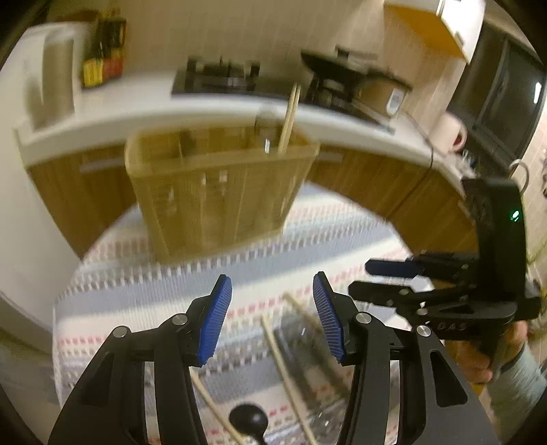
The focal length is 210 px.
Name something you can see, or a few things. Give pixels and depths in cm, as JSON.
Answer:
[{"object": "wooden holder", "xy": [218, 191], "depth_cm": 18.2}]

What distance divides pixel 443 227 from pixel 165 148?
1.12m

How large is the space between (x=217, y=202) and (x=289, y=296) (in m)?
0.14

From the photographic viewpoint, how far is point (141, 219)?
0.26m

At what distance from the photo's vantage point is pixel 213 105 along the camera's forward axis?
31.8 cm

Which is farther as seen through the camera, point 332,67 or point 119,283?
point 332,67

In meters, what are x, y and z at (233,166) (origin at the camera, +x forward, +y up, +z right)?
(0.165, 0.050, -0.033)

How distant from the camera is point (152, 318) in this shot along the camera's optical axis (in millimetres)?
189

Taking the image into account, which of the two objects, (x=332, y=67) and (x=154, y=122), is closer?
(x=154, y=122)

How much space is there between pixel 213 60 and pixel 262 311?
90.0 centimetres

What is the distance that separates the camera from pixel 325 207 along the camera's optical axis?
37.1 cm

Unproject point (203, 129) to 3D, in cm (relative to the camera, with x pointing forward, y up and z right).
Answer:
(19.5, 10.2, -7.3)

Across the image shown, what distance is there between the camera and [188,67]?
1.462ft

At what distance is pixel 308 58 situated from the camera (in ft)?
1.80

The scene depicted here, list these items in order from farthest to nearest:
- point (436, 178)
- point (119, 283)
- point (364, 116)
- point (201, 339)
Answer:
point (436, 178) > point (364, 116) > point (119, 283) > point (201, 339)

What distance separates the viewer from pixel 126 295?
0.19 meters

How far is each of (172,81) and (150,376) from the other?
2.017 ft

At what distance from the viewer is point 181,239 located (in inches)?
8.30
